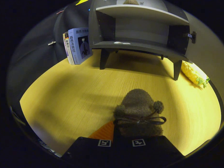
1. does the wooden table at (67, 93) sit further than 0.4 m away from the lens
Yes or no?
no
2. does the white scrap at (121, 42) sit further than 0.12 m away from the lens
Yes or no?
yes
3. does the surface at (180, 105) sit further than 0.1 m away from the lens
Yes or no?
yes
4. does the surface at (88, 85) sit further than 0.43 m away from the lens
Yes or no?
no
